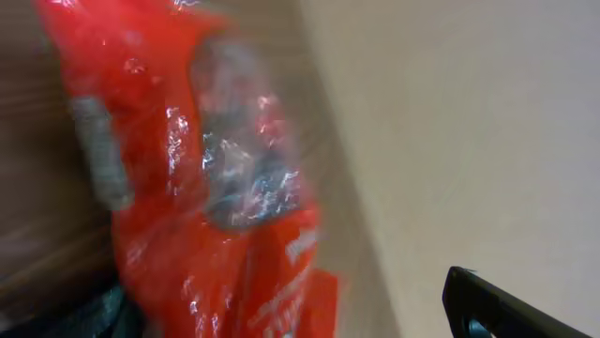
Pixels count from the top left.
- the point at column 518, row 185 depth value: 288 millimetres
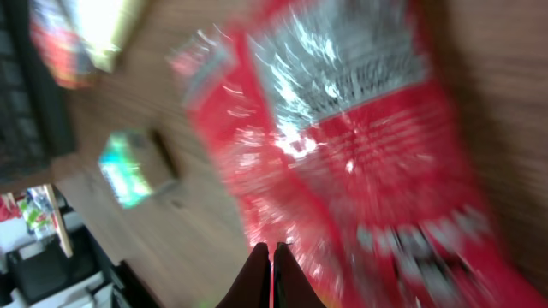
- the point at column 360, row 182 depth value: 104 millimetres
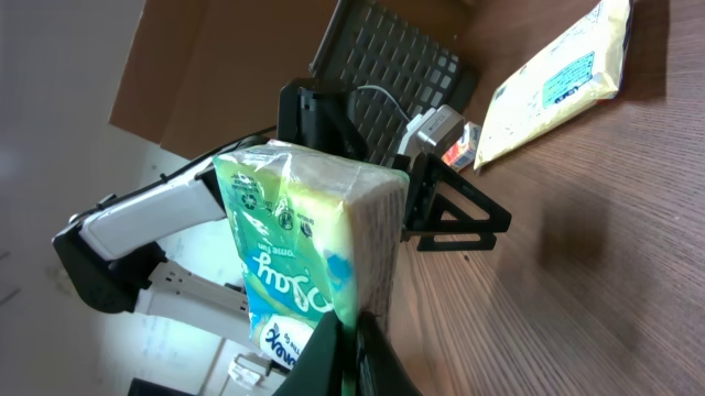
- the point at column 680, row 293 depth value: 214 millimetres
